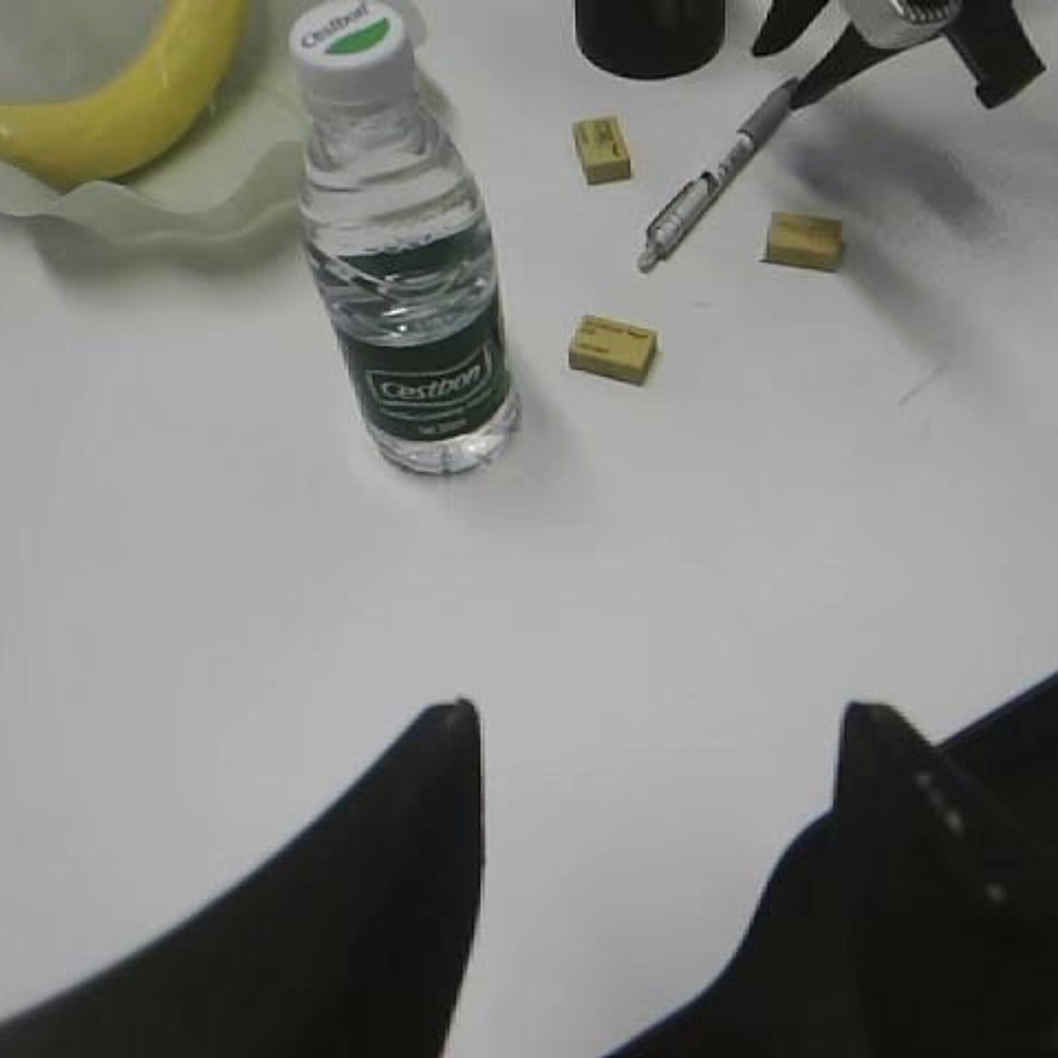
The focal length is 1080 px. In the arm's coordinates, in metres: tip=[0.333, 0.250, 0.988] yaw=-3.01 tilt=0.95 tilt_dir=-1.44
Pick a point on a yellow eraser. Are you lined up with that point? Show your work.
Yellow eraser: pixel (609, 347)
Going straight down, the gripper lands at: (633, 1049)
Gap right in the picture ≈ -0.013 m
Gap up in the picture ≈ 0.250 m
Picture right, in the arm's axes = (cos(yaw), sin(yaw)) = (cos(-3.01), sin(-3.01)) = (-0.991, -0.131)
Picture up, in the arm's axes = (-sin(yaw), cos(yaw)) = (0.131, -0.991)
Move = gap right × picture right + gap up × picture up = -0.013 × (-0.991, -0.131) + 0.250 × (0.131, -0.991) = (0.046, -0.246) m
Goal = tip + move = (0.333, 0.250) + (0.046, -0.246) = (0.379, 0.004) m
Length of the move = √(0.046² + (-0.246)²) = 0.250 m
Lined up (within 0.02 m)? 0.250 ≥ 0.02, so no
